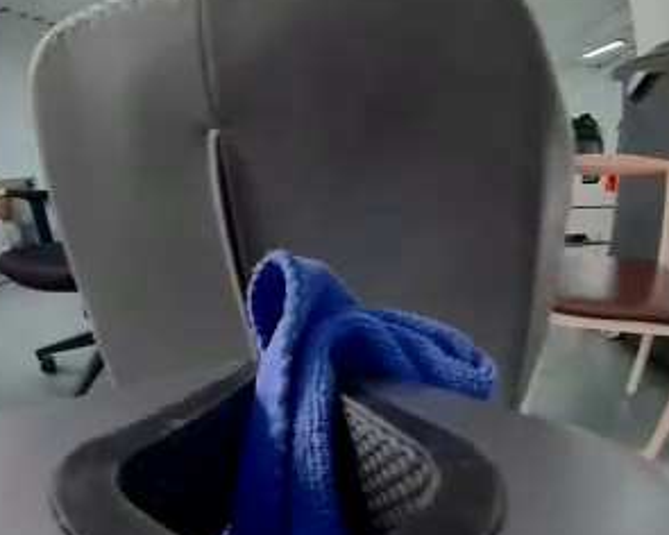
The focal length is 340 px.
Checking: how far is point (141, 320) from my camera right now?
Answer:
Its depth is about 0.248 meters.
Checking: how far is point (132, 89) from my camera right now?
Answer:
Its depth is about 0.148 meters.
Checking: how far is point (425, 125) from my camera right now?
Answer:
Its depth is about 0.143 meters.
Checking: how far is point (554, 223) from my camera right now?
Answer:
Its depth is about 0.187 meters.
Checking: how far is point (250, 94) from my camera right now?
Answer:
Its depth is about 0.143 meters.
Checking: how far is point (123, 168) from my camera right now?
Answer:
Its depth is about 0.176 meters.
